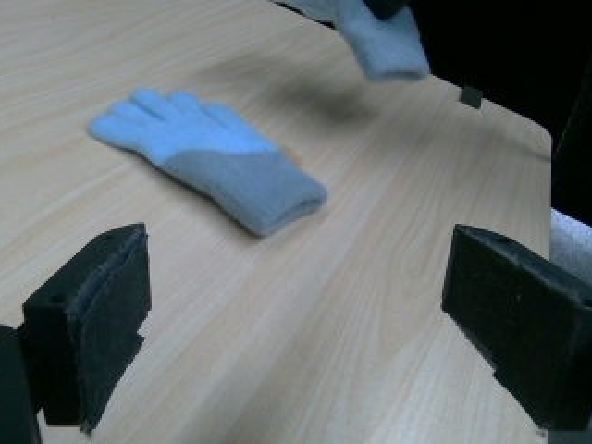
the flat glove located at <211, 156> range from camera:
0.21 m.
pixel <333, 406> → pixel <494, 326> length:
0.08 m.
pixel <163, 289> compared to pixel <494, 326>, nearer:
Pixel <494, 326>.
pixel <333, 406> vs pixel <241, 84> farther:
Pixel <241, 84>.
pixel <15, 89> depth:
0.22 m.
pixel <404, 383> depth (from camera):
0.16 m.
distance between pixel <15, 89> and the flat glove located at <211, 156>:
0.13 m.
